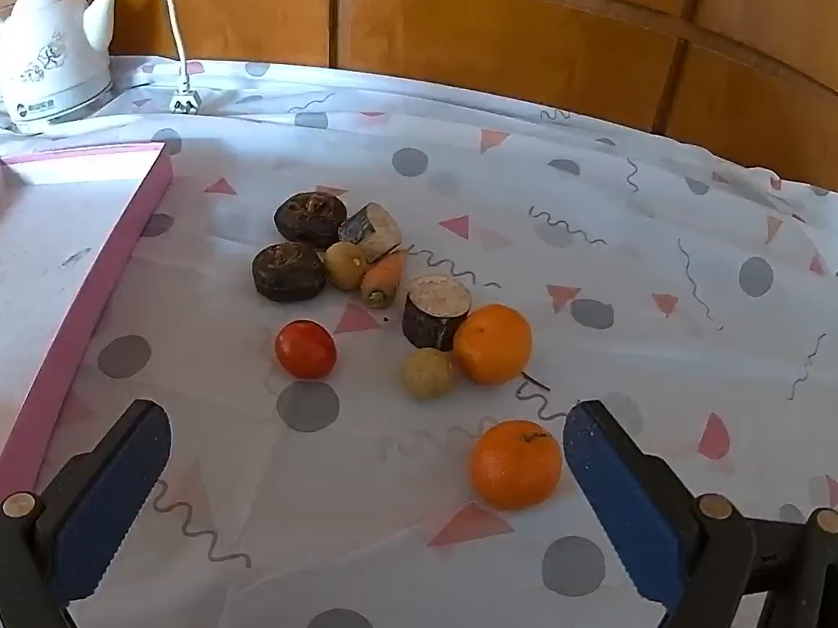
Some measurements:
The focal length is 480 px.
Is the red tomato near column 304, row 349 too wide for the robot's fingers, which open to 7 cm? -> nope
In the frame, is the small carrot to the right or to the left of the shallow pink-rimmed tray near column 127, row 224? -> right
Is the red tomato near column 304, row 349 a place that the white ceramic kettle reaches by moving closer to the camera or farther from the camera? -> closer
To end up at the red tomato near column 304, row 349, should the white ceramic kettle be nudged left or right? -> right
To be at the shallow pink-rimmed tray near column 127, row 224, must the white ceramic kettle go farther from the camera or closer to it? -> closer
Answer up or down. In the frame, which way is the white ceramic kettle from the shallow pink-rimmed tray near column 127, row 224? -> up
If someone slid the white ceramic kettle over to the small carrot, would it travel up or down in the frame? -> down
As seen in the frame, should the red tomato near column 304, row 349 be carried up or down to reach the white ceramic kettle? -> up
